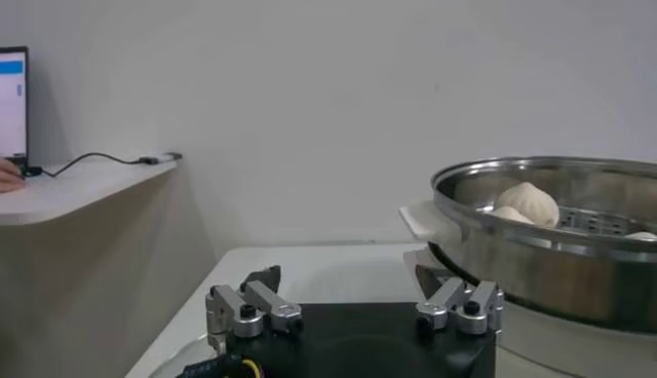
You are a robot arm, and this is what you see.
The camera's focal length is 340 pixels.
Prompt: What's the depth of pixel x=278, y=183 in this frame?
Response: 0.725 m

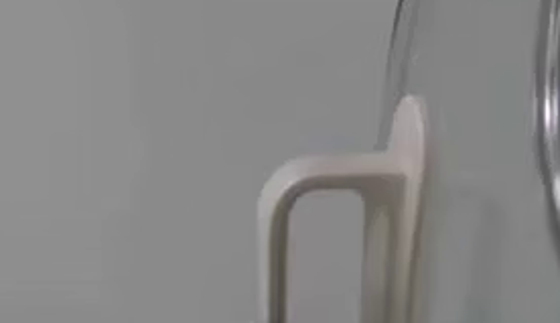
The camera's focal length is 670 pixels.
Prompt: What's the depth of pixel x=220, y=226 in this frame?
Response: 0.577 m

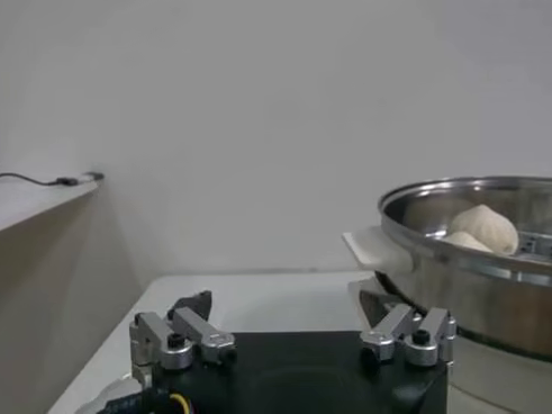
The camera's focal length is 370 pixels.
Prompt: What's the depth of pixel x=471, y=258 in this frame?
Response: 0.266 m

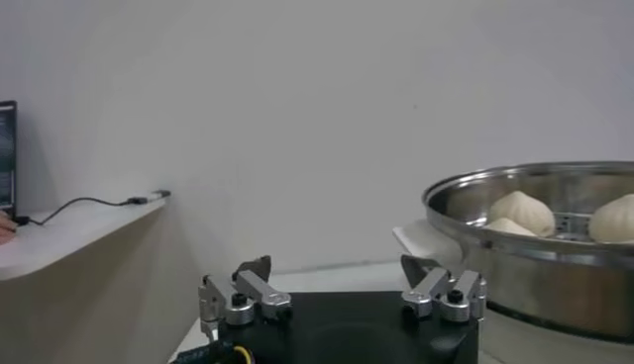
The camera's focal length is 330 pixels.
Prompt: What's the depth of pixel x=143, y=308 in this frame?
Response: 0.764 m

